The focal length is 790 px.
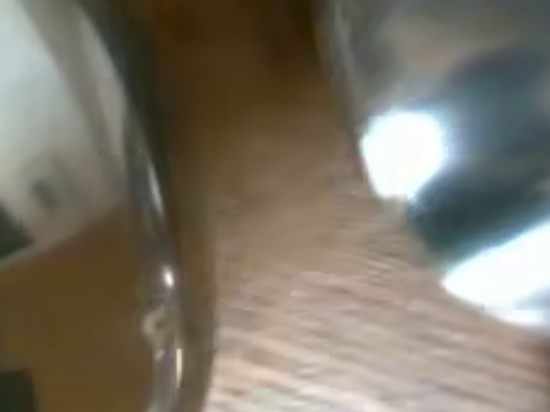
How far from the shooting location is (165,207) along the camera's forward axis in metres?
0.097

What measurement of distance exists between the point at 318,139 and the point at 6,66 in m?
0.039

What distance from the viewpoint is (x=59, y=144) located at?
91 mm

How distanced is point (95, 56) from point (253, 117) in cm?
2.1

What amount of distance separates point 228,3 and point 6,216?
36 millimetres

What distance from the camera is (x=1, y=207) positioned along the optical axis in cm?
9.1

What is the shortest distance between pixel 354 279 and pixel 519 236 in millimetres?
20

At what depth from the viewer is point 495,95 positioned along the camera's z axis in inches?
3.72

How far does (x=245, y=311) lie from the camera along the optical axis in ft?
0.342

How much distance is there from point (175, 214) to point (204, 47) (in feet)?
0.067

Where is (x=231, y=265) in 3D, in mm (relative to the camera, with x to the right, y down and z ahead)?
(-6, 8, 103)

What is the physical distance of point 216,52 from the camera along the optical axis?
96mm

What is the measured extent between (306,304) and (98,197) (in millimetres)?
31

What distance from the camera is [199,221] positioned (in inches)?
3.95

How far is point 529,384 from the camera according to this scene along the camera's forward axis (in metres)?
0.111

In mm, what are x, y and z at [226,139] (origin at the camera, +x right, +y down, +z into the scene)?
(-6, -8, 99)

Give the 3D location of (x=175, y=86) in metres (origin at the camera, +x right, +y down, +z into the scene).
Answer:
(-0.012, -0.014, 0.096)

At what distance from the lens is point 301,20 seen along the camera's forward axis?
3.82 inches
